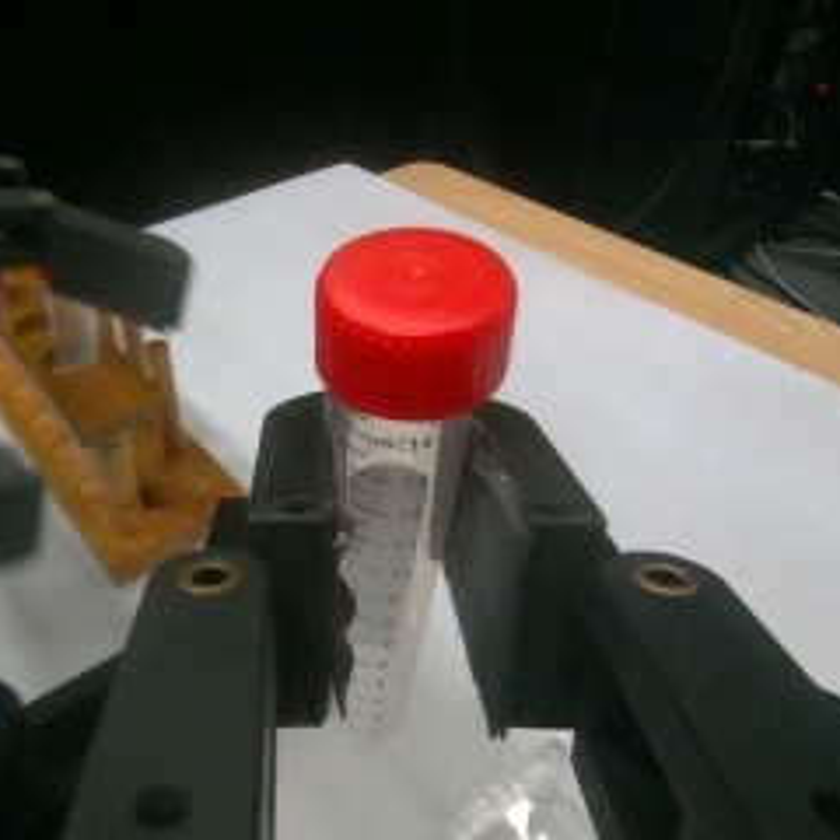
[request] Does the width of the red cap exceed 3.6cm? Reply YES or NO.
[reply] NO
